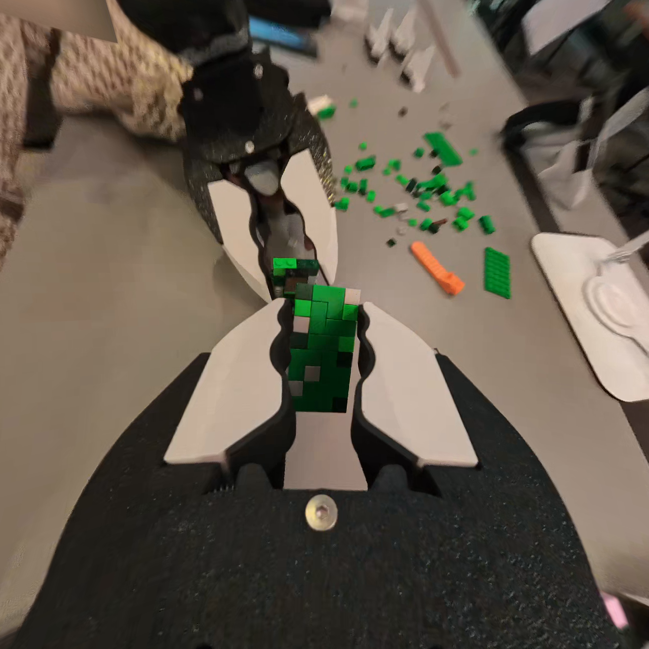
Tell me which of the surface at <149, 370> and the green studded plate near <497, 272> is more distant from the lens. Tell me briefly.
The farther one is the green studded plate near <497, 272>.
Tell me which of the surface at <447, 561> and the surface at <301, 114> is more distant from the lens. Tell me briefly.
The farther one is the surface at <301, 114>.
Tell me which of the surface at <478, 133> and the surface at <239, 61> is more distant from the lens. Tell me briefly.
The farther one is the surface at <478, 133>.
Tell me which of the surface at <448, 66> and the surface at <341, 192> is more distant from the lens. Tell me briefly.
The farther one is the surface at <448, 66>.
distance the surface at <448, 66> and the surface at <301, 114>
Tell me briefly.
I'd say 0.635 metres.
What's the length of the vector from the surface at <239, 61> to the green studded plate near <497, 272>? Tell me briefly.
It's about 0.317 metres.
